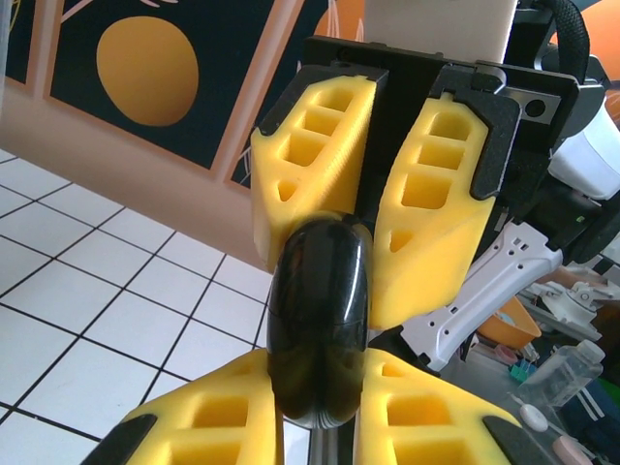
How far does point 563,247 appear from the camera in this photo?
1.324 feet

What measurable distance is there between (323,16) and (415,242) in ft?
2.039

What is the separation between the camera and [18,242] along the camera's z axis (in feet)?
1.680

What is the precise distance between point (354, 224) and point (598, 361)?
0.841 m

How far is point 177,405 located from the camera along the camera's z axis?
65 millimetres

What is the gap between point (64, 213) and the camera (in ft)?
1.976

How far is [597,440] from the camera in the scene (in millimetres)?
713

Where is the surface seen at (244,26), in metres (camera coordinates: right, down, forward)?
(-0.103, -0.336, 0.615)

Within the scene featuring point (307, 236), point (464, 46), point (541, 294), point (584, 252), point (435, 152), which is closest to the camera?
point (307, 236)

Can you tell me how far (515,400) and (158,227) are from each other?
0.753 metres

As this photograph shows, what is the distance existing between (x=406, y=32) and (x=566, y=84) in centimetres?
5.6

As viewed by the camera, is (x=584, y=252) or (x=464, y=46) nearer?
(x=464, y=46)

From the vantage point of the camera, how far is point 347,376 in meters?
0.073

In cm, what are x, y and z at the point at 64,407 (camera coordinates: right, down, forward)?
(-23.8, 16.9, 37.1)

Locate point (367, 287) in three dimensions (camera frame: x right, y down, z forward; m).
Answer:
(0.012, 0.010, 0.077)

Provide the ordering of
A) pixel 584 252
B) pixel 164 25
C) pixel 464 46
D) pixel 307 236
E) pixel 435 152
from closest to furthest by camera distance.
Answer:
pixel 307 236 < pixel 435 152 < pixel 464 46 < pixel 584 252 < pixel 164 25

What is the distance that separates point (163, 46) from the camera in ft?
2.079

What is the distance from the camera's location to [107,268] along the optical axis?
0.547 m

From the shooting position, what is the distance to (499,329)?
88.3 cm

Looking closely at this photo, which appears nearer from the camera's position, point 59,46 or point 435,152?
point 435,152

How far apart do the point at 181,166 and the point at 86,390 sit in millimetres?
437

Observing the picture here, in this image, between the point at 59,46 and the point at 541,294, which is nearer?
the point at 59,46

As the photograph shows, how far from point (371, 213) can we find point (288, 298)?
0.327ft
